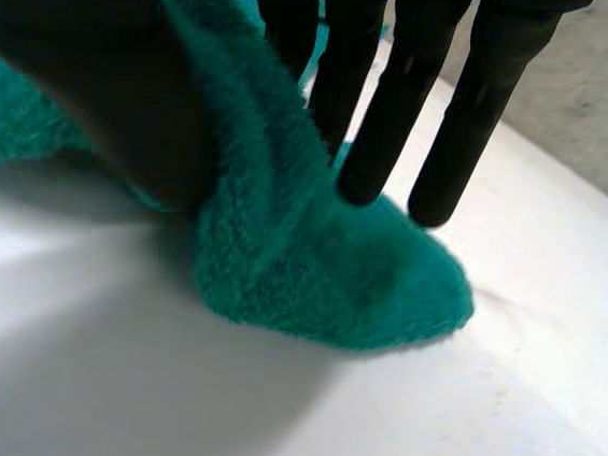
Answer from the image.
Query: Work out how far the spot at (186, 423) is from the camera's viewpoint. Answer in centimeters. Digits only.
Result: 10.5
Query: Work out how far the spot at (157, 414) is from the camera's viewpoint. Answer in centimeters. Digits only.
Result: 10.4
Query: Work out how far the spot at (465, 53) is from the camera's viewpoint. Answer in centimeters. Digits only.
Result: 64.8
